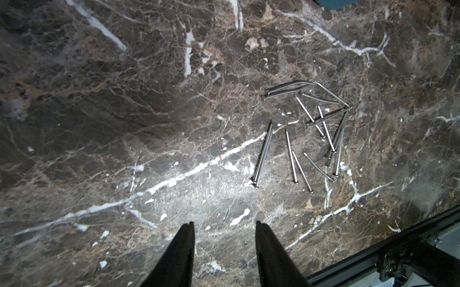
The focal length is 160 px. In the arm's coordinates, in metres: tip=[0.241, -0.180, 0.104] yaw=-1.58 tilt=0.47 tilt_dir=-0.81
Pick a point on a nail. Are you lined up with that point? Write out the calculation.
Nail: pixel (297, 162)
Where the gripper would land: (198, 175)
Error right in the image ≈ 0.136 m
Error up in the image ≈ 0.001 m
Image right, in the arm's axes = (cos(yaw), sin(yaw)) = (cos(-1.58), sin(-1.58)) = (-0.009, -1.000)
Image up, in the arm's axes = (-sin(yaw), cos(yaw)) = (1.000, -0.009)
Move = error right × image right + error up × image up = 0.136 × (-0.009, -1.000) + 0.001 × (1.000, -0.009) = (0.000, -0.136) m
Target = tip + move = (0.241, -0.180) + (0.000, -0.136) = (0.241, -0.316) m
Distance to move = √(0.000² + (-0.136)²) = 0.136 m
Lined up (within 0.02 m)? 0.136 ≥ 0.02, so no
